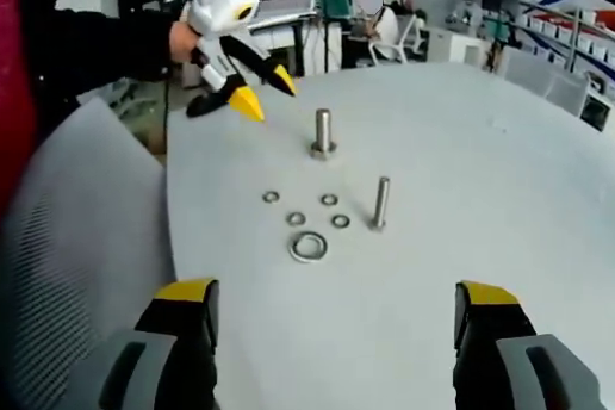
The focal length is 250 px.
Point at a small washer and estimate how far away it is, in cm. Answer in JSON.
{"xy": [309, 235], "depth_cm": 23.8}
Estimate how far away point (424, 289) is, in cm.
18.8
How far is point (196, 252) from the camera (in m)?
0.218
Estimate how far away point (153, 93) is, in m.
3.131
